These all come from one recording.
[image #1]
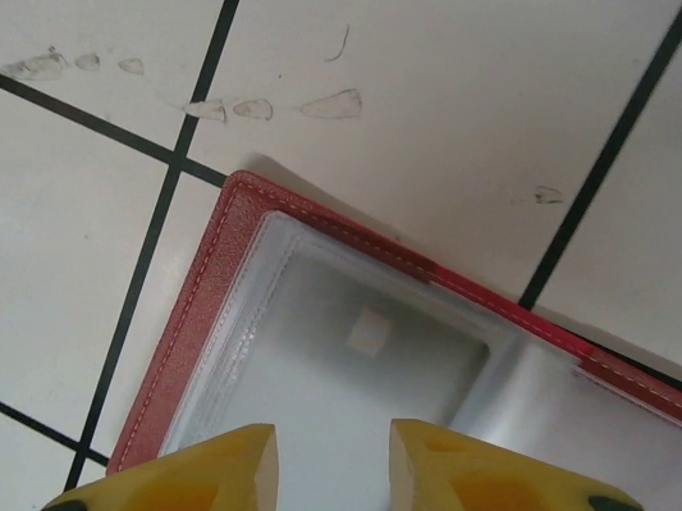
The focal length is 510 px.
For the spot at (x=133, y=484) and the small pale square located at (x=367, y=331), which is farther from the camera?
the small pale square located at (x=367, y=331)
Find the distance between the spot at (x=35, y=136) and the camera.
~5.6 inches
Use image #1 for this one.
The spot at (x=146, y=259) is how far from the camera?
~5.7 inches
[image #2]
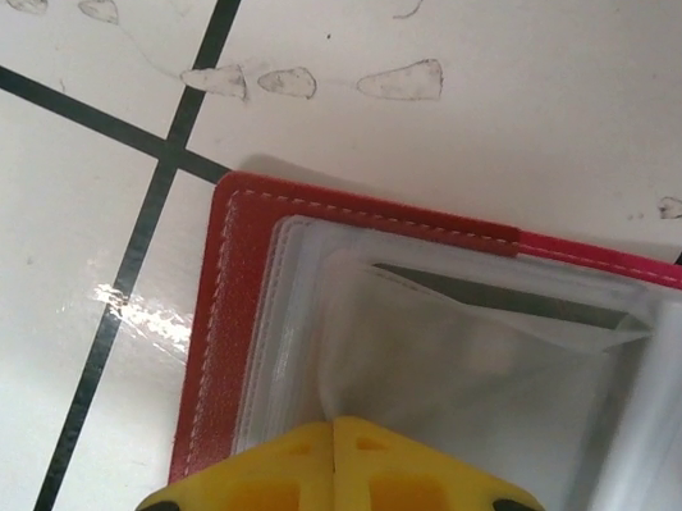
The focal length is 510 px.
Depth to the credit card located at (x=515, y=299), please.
~3.9 inches
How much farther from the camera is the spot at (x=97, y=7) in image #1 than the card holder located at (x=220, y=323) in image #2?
1.3 inches
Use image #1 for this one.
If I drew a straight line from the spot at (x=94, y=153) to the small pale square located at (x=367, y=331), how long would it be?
~3.6 inches
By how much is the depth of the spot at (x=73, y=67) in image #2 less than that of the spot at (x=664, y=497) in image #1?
1.7 inches
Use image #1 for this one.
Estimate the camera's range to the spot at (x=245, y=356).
~5.4 inches
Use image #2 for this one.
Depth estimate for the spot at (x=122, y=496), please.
~4.4 inches
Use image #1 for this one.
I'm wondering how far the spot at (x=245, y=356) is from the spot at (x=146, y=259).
~1.6 inches
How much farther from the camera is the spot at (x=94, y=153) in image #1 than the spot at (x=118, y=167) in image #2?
1.8 inches
